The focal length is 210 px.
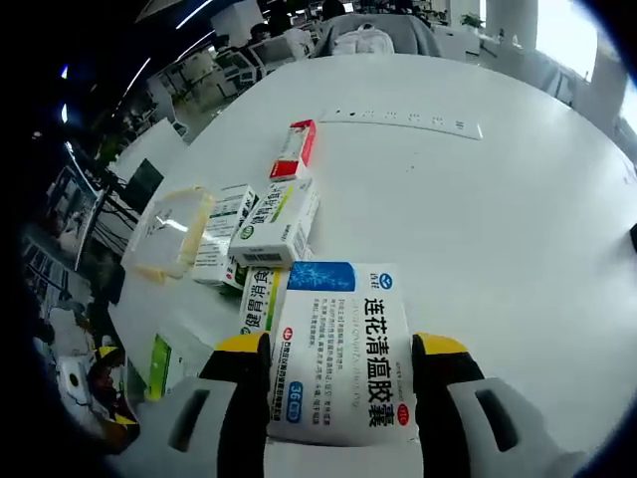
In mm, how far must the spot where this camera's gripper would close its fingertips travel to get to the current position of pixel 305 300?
39

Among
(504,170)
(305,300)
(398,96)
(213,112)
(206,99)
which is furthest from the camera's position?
(206,99)

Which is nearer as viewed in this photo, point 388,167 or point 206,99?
point 388,167

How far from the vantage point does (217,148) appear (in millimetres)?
393

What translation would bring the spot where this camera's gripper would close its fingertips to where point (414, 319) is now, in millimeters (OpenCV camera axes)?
(57, 15, 49)

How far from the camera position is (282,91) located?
483 mm

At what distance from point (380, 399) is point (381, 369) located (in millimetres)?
17

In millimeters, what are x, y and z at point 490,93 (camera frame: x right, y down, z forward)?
(398, -399, 345)

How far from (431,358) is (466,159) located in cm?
28.3

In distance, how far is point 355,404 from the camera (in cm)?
7.5

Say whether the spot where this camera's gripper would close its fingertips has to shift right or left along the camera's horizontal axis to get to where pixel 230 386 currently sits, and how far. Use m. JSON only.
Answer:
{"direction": "left", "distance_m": 0.051}

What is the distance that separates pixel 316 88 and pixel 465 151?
414 mm

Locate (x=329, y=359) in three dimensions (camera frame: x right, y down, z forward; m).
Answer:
(-0.005, 0.059, 0.095)

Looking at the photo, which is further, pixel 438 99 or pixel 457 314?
pixel 438 99

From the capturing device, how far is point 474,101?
12.85 inches

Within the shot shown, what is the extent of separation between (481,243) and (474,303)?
0.067 metres

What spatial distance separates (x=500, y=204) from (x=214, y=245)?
0.341m

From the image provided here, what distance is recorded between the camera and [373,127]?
31.0 cm

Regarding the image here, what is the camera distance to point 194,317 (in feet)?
0.706

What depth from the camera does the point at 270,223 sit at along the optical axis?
0.185 m

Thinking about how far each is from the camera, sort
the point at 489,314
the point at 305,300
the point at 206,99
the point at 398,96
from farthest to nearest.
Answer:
1. the point at 206,99
2. the point at 398,96
3. the point at 489,314
4. the point at 305,300

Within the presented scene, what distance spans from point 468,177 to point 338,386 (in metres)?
0.277

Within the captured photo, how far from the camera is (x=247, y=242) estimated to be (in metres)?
0.172

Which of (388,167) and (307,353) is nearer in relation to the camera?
(307,353)

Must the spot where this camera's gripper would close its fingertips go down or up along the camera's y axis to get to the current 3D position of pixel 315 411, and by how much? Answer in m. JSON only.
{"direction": "down", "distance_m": 0.021}

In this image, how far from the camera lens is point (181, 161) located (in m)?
0.423

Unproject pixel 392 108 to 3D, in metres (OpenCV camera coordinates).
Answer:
(0.099, -0.257, 0.335)
